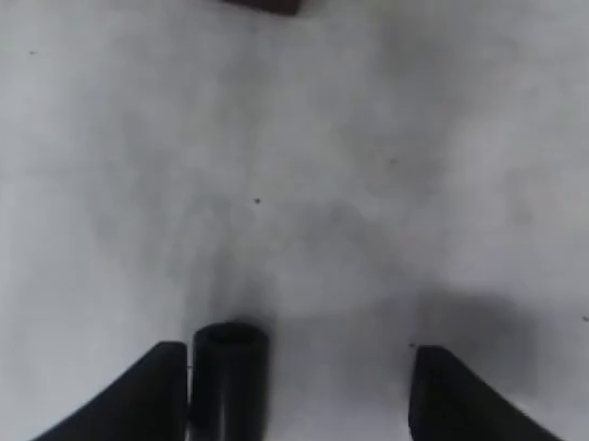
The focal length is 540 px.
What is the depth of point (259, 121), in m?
0.123
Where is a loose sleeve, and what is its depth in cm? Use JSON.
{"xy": [226, 403], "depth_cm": 12.2}
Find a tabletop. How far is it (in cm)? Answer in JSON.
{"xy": [381, 164], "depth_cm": 12.1}
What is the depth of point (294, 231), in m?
0.126
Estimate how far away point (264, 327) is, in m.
0.132
